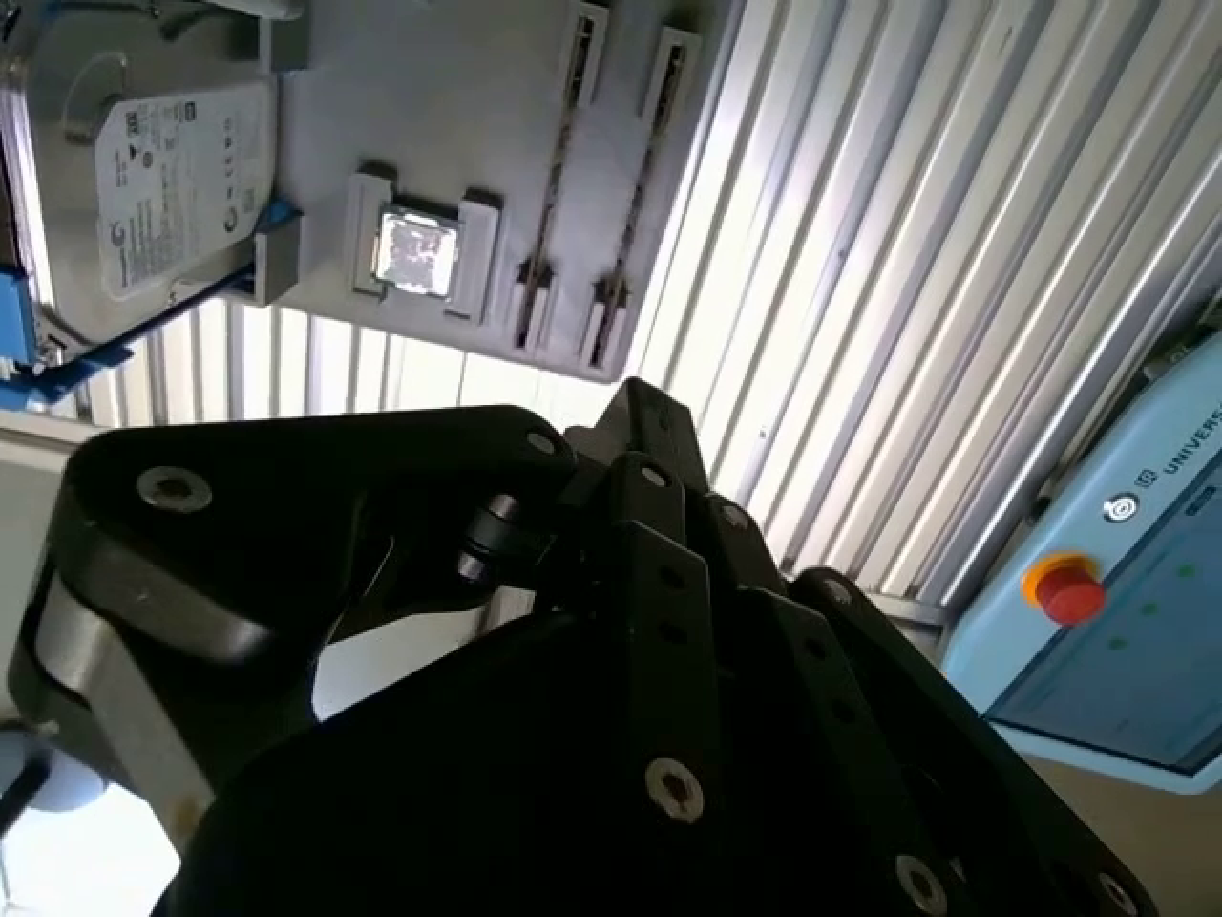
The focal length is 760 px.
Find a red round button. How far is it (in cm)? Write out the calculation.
Location: (1070, 595)
Edges: (1063, 553), (1063, 625)
Size in the image = 625 - 553 = 72 px
Real size ≈ 3.7 cm
Depth = focal length · real size / size in the image = 760 · 3.7 / 72 = 39.1 cm
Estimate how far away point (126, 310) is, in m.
0.246
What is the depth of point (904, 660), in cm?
10.5
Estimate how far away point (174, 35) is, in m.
0.234
